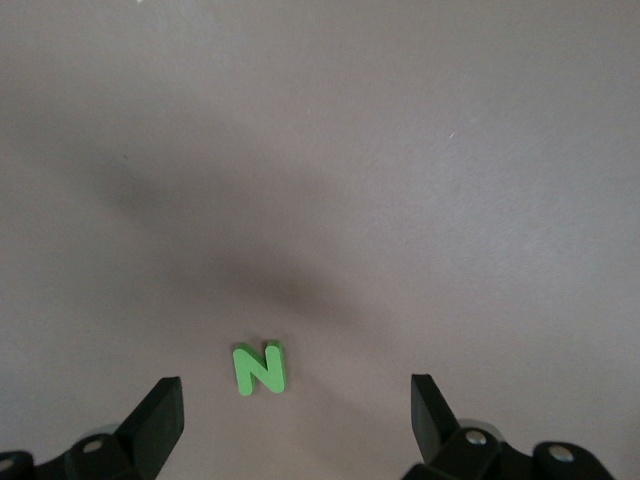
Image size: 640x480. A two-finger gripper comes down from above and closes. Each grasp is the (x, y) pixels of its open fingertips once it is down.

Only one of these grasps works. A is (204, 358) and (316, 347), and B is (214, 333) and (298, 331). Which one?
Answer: A

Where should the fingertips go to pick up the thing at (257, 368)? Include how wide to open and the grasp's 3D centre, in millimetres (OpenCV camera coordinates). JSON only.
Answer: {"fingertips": [[220, 370], [302, 363]], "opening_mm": 53, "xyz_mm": [-38, 79, 243]}

